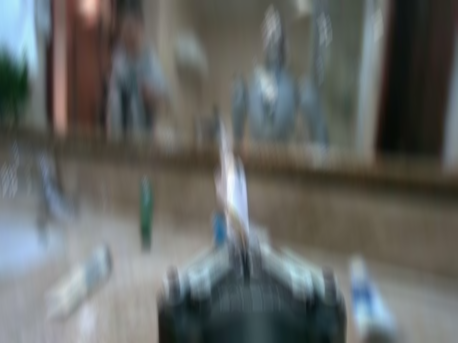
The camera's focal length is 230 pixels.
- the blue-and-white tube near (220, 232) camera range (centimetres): 54.7
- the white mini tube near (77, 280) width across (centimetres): 2.8
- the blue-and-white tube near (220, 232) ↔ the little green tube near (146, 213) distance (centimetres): 17.1
